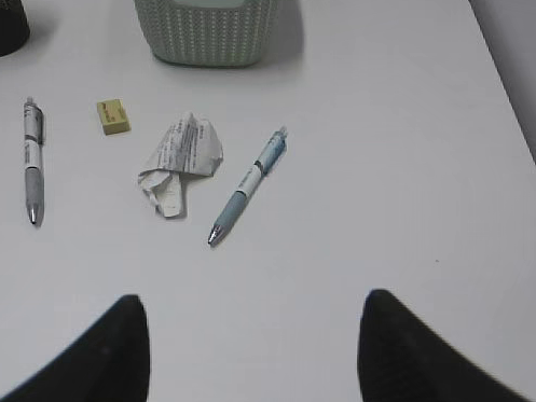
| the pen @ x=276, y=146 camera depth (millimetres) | 467 |
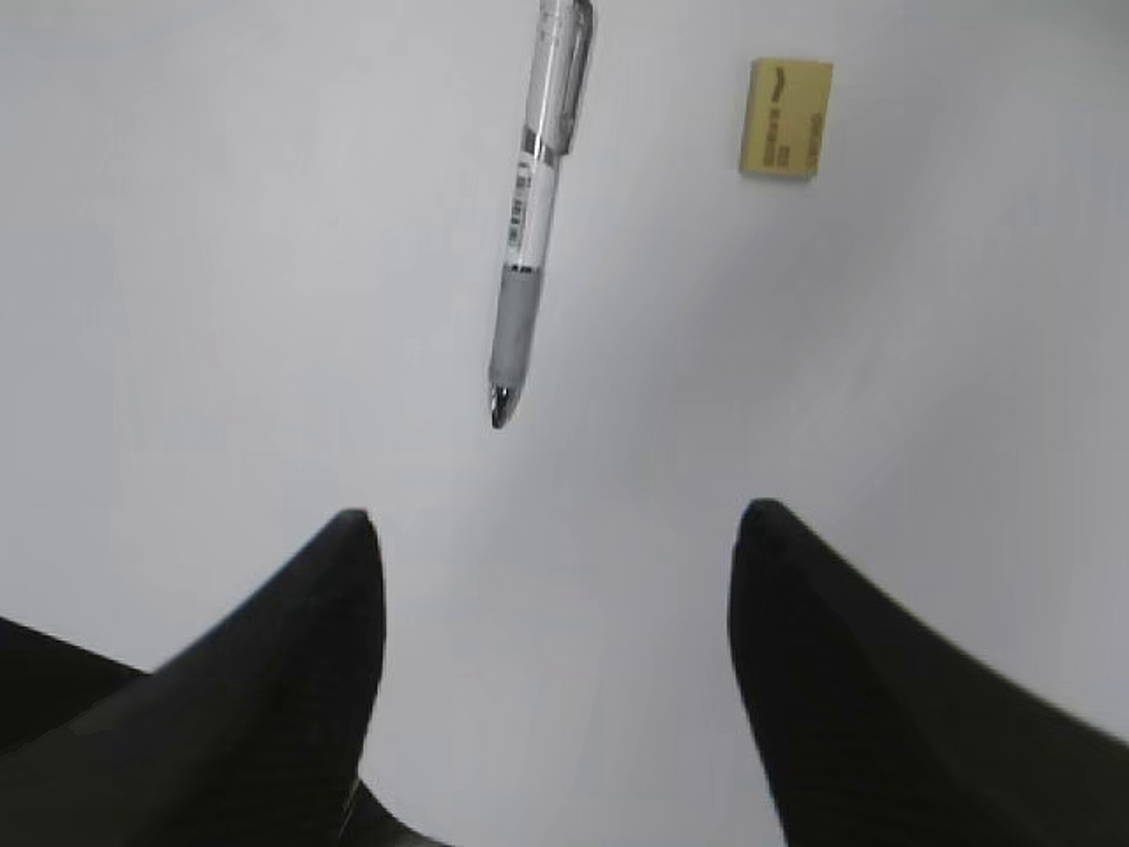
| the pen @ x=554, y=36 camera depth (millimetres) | 236 |
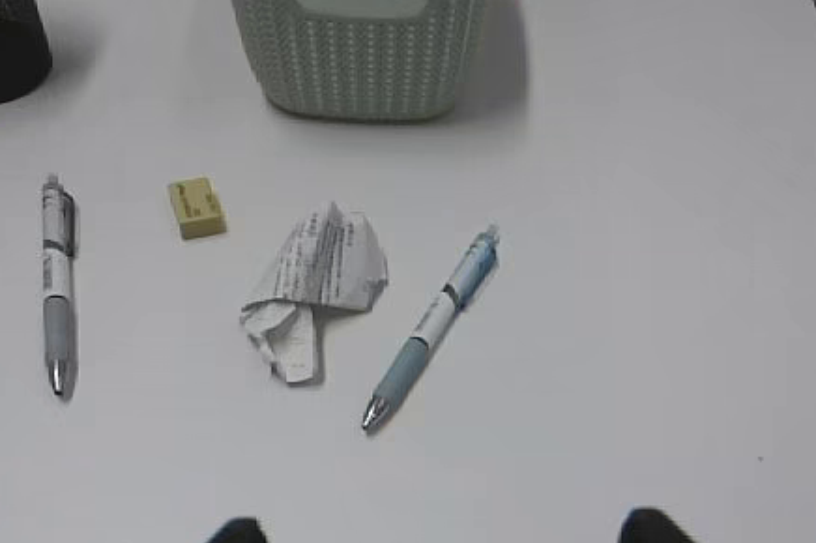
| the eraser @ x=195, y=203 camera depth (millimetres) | 472 |
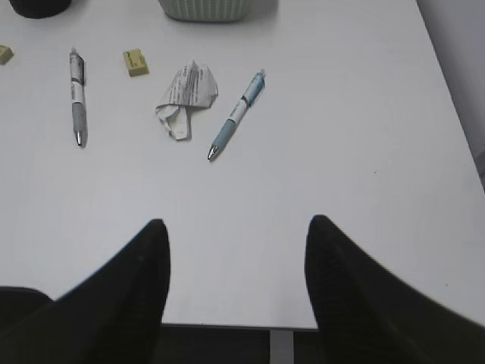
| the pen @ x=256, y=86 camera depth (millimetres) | 438 |
